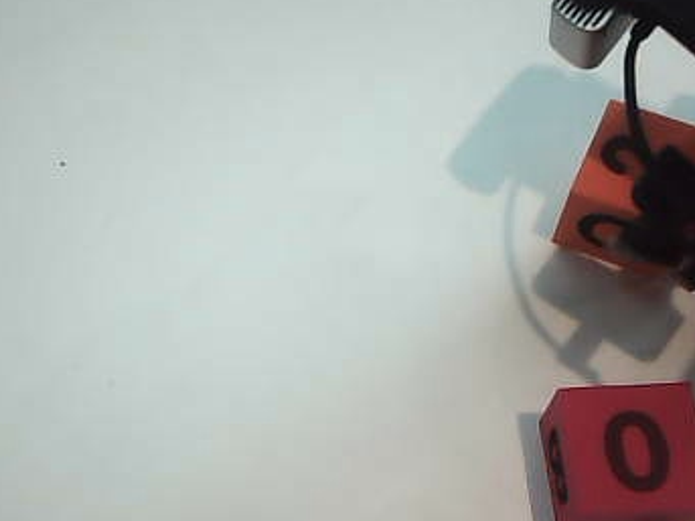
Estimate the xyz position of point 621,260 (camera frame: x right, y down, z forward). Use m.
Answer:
(0.126, 0.000, 0.441)

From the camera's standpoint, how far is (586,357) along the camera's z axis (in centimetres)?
43.4

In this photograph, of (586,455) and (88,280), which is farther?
(88,280)

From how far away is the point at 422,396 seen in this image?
0.43 meters

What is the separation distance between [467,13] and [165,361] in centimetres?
25.4

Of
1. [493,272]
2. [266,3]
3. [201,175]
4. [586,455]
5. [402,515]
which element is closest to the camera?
[586,455]

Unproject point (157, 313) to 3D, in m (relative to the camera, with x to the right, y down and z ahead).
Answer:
(-0.095, 0.026, 0.453)

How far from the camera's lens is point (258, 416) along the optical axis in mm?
428

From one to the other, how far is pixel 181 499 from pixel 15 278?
149 millimetres

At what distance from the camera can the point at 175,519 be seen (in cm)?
40.9

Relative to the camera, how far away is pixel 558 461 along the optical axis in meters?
0.39

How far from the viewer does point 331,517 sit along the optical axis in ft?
1.33

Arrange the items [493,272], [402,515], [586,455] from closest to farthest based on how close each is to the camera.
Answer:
[586,455] → [402,515] → [493,272]

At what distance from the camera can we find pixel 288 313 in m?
0.45

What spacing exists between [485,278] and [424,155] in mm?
76

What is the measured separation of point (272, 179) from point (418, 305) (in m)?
0.10

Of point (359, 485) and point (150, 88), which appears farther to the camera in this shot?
point (150, 88)

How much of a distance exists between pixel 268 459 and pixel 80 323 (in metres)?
0.12

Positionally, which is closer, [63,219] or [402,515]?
[402,515]

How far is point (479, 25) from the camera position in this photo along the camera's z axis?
51.7cm

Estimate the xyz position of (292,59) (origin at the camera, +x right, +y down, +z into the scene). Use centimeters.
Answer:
(-3.1, -11.1, 51.5)

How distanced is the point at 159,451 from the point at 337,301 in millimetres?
112

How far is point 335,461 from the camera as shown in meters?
0.42
